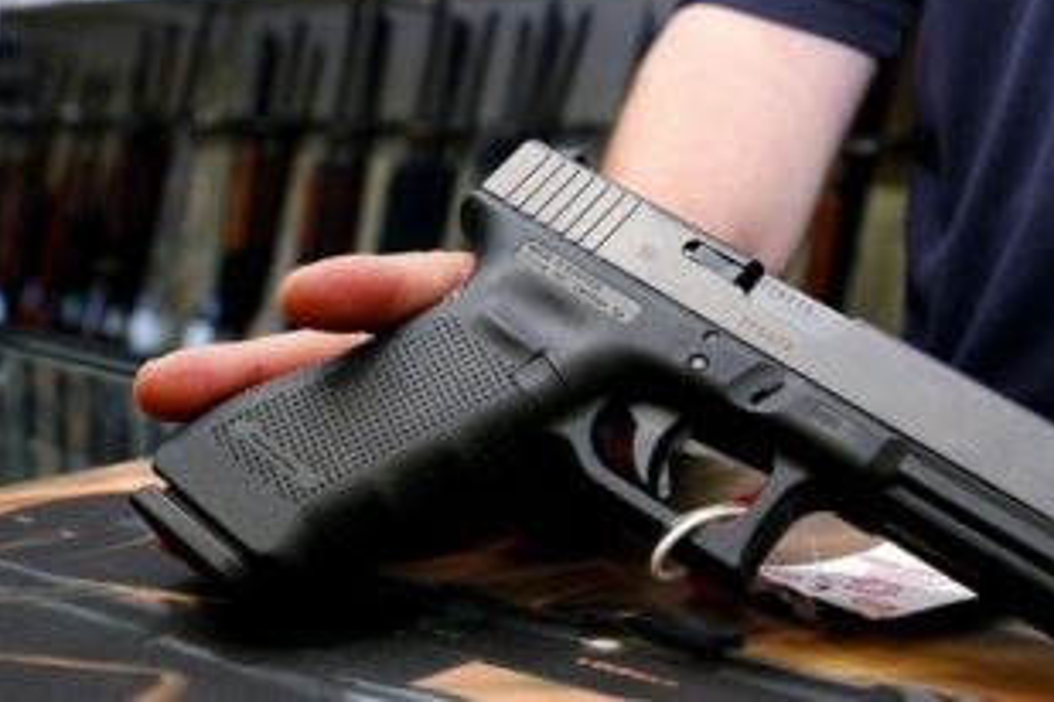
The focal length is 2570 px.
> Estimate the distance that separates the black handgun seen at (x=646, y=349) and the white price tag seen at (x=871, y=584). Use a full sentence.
As the crow flies, the black handgun seen at (x=646, y=349) to the white price tag seen at (x=871, y=584) is 79 millimetres.
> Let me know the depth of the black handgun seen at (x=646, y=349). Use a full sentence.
The black handgun seen at (x=646, y=349) lies at roughly 617 millimetres from the camera.
